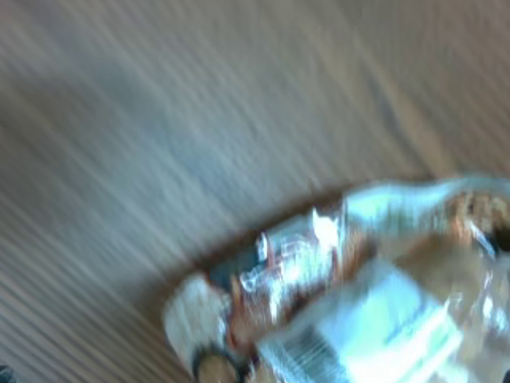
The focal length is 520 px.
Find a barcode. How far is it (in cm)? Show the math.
Position in the image: (312, 355)
Endpoints: (301, 381), (335, 354)
Span in the image = sqrt((335 - 301)**2 + (381 - 354)**2) = 43 px
Real span ~ 1.3 cm
Depth = focal length * real span / span in the image = 520 * 1.3 / 43 = 15.7 cm
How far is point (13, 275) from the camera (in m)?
0.153
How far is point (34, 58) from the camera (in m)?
0.153
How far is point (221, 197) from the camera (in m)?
0.177
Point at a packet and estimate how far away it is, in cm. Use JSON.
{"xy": [350, 331], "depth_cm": 15.5}
